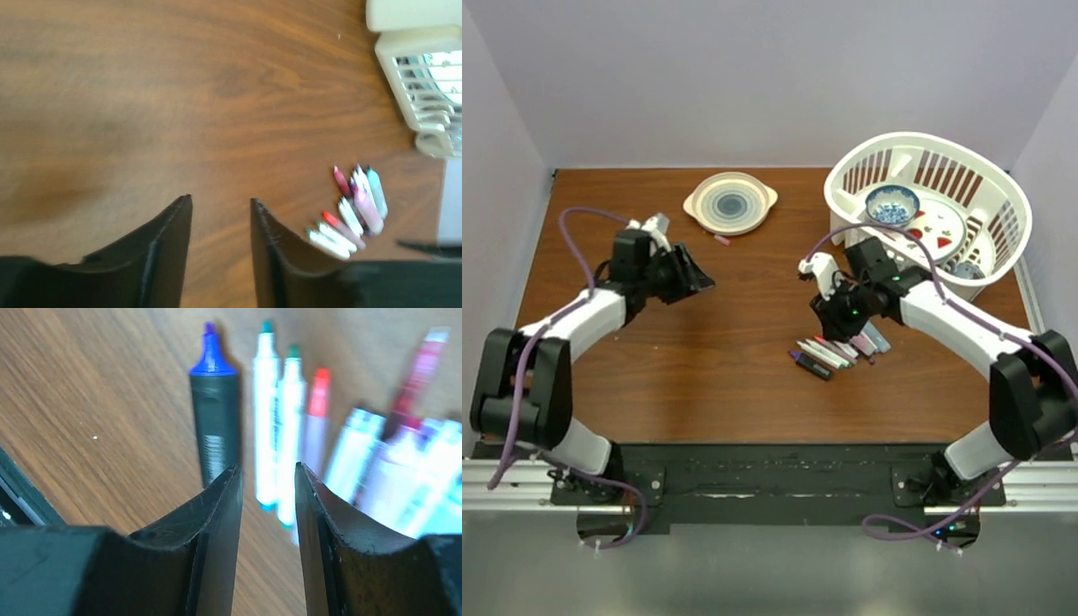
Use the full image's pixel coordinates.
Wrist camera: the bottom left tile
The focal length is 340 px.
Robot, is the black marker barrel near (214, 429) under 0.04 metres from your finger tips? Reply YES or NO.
NO

